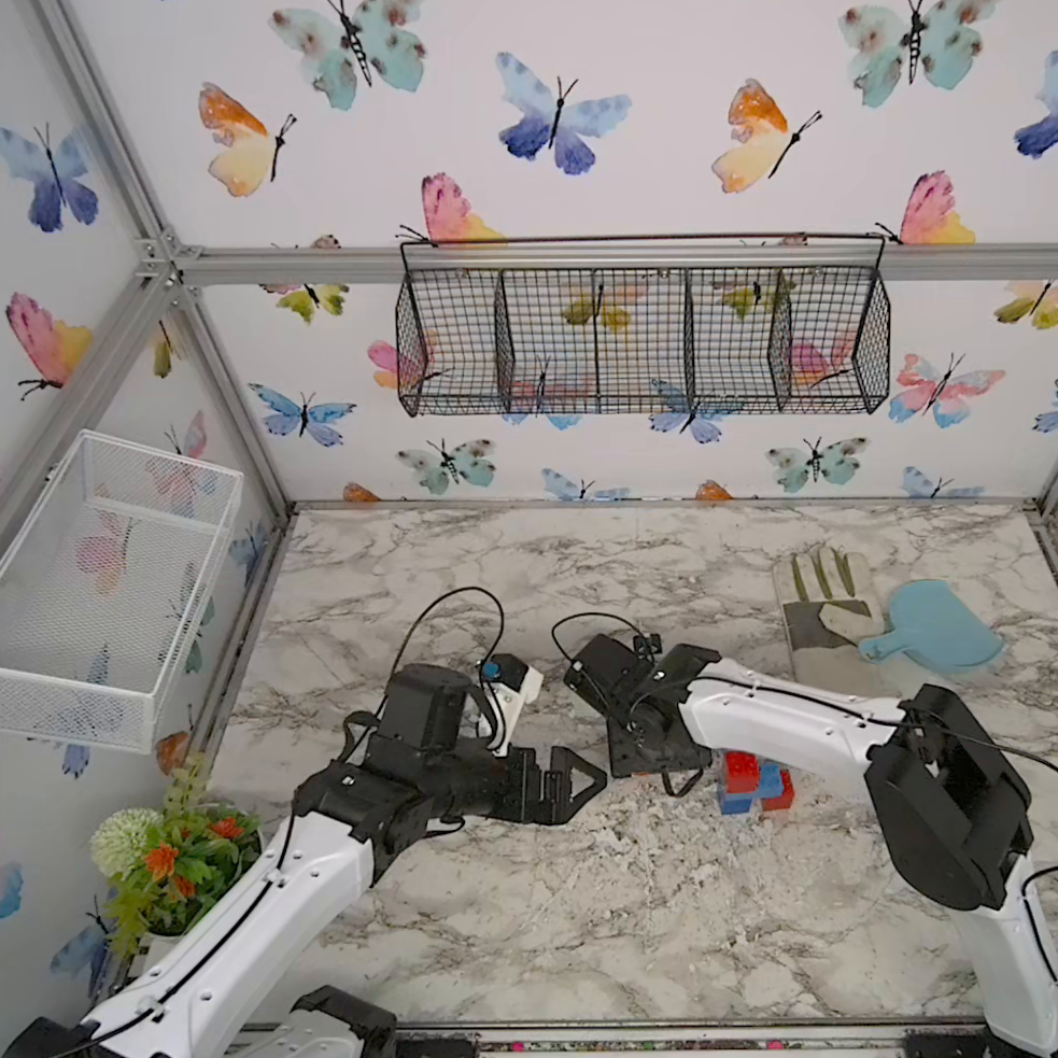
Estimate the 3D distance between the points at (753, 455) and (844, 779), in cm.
72.7
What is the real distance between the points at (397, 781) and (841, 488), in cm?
86.4
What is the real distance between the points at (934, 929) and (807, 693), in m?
0.420
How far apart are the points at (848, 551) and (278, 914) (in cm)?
90.0
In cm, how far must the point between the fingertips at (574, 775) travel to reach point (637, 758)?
7.6
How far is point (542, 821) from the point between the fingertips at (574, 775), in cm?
9.9
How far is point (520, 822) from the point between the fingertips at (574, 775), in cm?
11.2
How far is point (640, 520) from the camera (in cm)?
121.9
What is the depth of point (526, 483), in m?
1.246
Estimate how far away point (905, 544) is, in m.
1.184
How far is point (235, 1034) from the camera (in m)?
0.461
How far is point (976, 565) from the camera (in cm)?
116.4
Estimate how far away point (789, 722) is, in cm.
59.4
